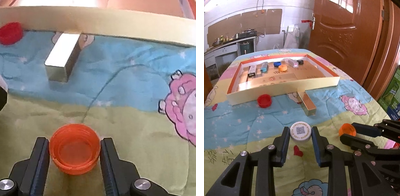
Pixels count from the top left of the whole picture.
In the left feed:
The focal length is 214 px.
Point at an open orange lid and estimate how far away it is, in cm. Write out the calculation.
Pixel: (75, 153)
Edge pixels: (75, 123), (75, 175)
Size in the image = 175 − 123 = 52 px
True size ≈ 3.0 cm
Distance = focal length × true size / size in the image = 214 × 3.0 / 52 = 12.3 cm
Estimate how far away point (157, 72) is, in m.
0.181
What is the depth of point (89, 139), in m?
0.119
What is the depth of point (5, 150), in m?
0.144
